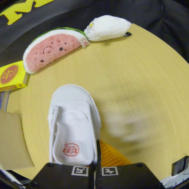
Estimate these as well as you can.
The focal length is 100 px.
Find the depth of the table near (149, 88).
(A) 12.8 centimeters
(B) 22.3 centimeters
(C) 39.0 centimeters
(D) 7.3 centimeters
B
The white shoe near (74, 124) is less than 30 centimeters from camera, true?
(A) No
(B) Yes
B
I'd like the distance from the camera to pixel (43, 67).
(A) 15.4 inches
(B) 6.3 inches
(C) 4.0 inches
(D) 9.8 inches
A
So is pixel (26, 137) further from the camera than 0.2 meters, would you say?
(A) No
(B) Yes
B
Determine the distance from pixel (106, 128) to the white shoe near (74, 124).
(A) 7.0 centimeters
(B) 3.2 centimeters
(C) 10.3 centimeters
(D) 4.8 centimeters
C
